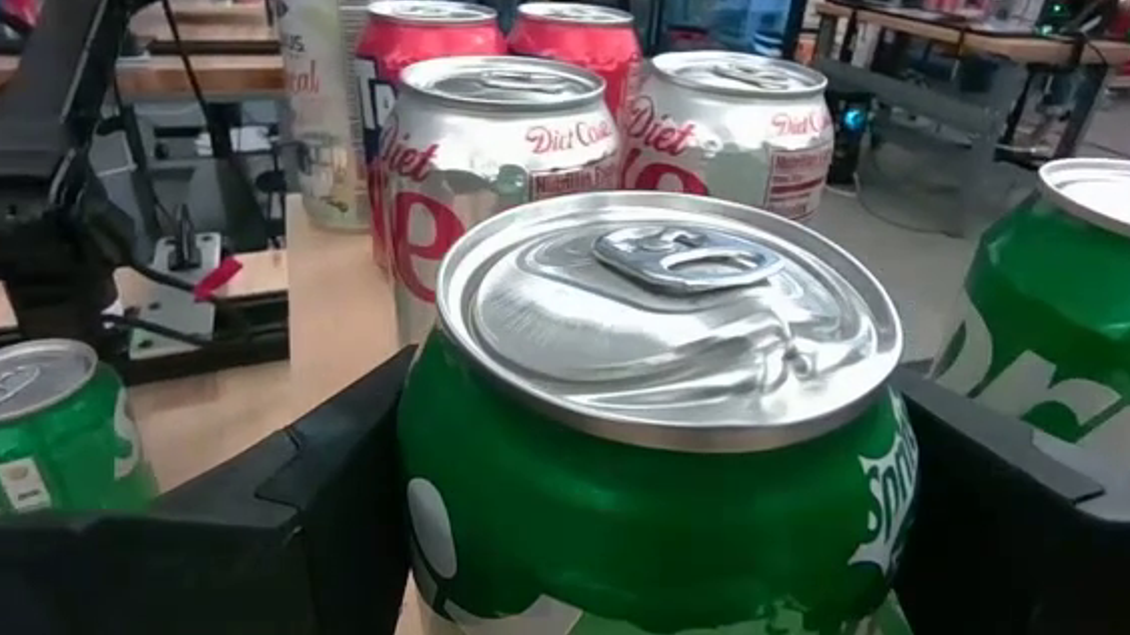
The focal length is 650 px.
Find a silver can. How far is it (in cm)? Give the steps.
Location: (726, 129)
Edges: (627, 109), (831, 149)
Apparent span = √((831 - 627)² + (149 - 109)²) = 208 px
True span ≈ 6.3 cm
Depth = focal length × true span / apparent span = 650 × 6.3 / 208 = 19.7 cm
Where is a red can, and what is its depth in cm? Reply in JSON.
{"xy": [415, 33], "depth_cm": 25.8}
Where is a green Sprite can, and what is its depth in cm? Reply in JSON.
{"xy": [660, 439], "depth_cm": 5.8}
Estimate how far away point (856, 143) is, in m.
3.191
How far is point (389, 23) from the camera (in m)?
0.261
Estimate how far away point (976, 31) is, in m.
2.577
